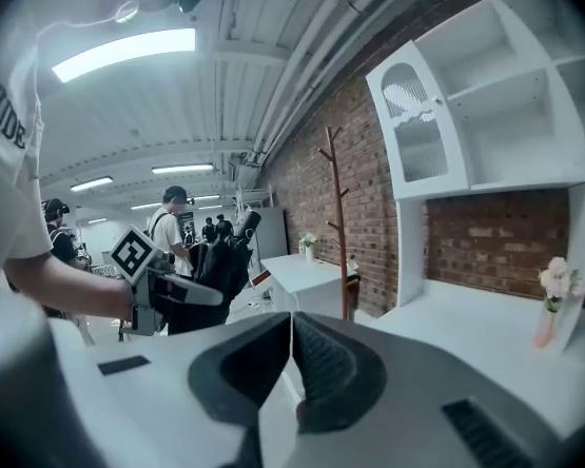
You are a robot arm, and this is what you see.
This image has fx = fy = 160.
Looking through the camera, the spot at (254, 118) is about 219.0 cm away.
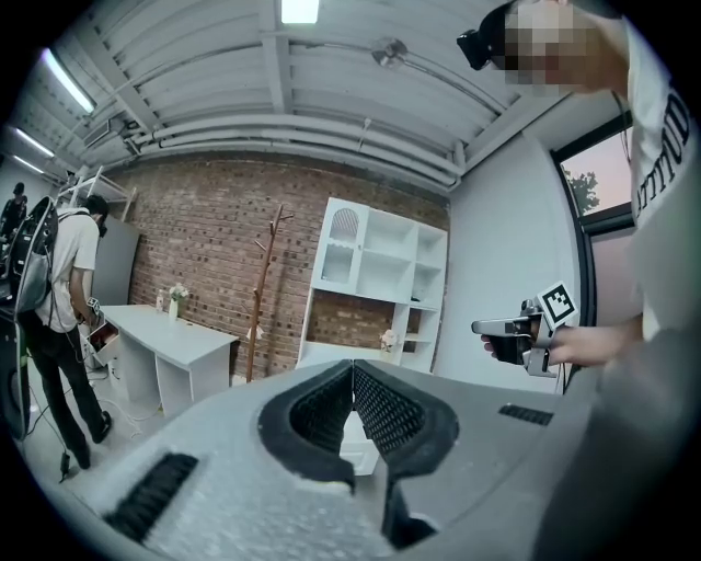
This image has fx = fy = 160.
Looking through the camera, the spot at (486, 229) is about 120.7 cm away.
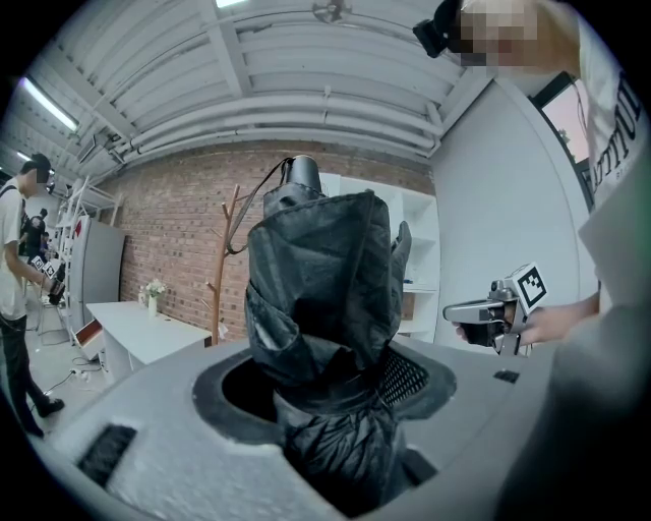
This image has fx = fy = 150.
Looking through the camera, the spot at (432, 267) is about 90.5 cm away.
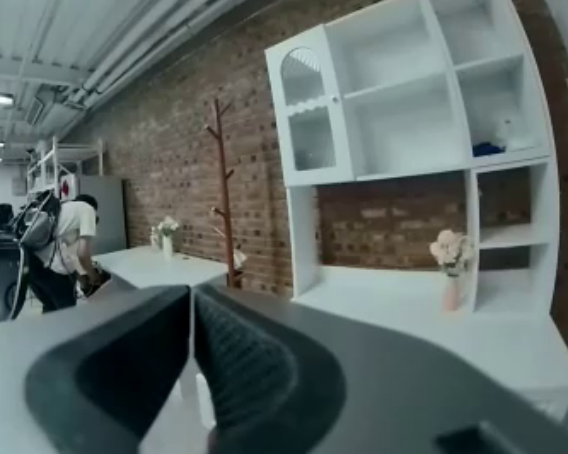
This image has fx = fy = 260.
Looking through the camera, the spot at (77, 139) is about 311.1 cm away.
